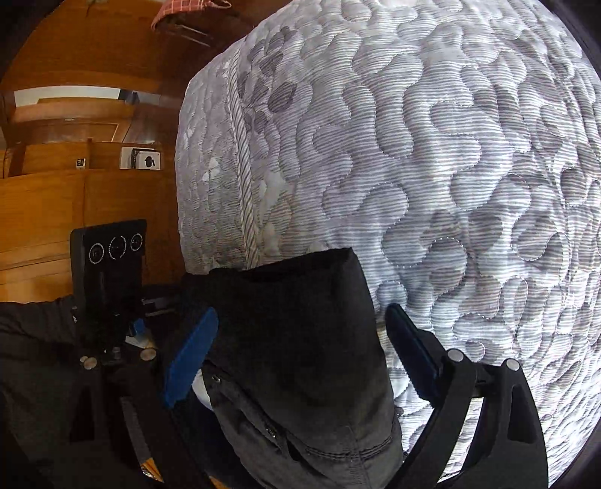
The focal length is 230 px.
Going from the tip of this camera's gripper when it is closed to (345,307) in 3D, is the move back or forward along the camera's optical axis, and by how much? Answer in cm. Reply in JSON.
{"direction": "back", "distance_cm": 2.1}

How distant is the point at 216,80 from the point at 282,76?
10.4 cm

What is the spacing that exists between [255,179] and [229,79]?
0.340ft

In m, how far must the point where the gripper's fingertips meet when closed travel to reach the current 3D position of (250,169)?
0.104

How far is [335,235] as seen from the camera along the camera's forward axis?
0.382ft

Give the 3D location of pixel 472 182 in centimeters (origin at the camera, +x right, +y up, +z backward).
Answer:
(7.3, 2.8, -7.6)

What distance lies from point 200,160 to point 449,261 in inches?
8.36

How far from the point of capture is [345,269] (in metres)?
0.109

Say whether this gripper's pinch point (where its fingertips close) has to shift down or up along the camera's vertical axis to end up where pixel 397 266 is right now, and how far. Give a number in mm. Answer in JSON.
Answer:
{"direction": "up", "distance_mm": 27}

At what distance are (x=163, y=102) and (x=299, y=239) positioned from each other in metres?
2.138

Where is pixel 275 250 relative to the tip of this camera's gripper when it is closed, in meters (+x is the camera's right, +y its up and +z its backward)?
(-0.017, 0.035, -0.017)

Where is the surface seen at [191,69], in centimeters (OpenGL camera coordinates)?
(-78.4, 127.4, -113.4)

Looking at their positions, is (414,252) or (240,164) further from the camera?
(240,164)

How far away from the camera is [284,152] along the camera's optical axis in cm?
13.0

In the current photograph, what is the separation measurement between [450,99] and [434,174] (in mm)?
39

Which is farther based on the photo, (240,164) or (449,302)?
(240,164)

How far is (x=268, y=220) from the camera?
0.146m

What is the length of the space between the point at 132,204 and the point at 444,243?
4.011 feet

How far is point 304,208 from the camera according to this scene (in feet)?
0.404

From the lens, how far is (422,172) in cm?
8.6

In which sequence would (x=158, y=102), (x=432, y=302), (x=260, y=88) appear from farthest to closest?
(x=158, y=102) → (x=260, y=88) → (x=432, y=302)

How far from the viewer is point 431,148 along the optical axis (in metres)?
0.082

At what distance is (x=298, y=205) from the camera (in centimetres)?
12.6

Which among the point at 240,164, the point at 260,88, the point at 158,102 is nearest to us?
the point at 260,88

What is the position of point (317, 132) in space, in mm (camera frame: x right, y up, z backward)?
(9, 61, -112)

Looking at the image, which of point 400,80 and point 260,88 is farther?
point 260,88

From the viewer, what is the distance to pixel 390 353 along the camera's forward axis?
12.0 centimetres
